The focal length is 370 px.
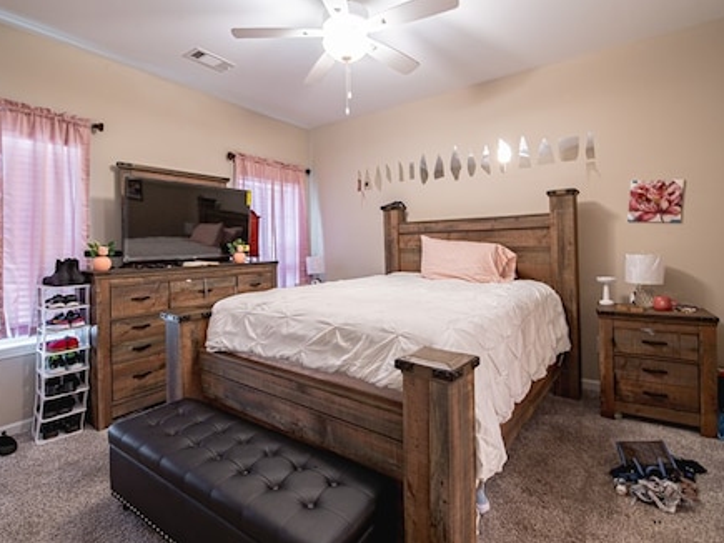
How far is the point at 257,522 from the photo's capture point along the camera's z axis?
1.17 m

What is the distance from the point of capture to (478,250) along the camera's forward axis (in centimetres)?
312

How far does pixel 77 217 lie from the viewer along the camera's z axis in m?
2.79

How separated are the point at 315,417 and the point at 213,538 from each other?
0.51 m

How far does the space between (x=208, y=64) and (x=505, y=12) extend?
2355mm

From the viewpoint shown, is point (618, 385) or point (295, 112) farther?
point (295, 112)

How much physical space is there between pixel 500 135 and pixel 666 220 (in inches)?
58.6

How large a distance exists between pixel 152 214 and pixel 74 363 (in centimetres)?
120

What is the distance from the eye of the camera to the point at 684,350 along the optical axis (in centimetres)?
239

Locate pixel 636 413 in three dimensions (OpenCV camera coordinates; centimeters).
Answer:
(182, 92, 256)

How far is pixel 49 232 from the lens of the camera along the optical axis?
8.67ft

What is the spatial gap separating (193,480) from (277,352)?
593mm

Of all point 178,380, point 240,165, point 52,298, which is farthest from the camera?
point 240,165

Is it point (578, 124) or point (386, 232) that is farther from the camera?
point (386, 232)

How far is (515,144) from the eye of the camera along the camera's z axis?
3.39 m

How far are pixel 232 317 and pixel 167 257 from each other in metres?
1.48

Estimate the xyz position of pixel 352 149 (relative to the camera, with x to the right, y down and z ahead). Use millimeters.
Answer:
(-121, -1518, 4485)

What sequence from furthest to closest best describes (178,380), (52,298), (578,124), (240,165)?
(240,165), (578,124), (52,298), (178,380)

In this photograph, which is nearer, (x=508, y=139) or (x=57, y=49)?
(x=57, y=49)

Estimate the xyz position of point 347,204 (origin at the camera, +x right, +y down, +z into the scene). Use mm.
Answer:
(-185, -861, 4601)

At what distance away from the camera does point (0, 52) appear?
2398mm

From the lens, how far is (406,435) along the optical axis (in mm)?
1197

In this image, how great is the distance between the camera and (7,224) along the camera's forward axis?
2454 millimetres
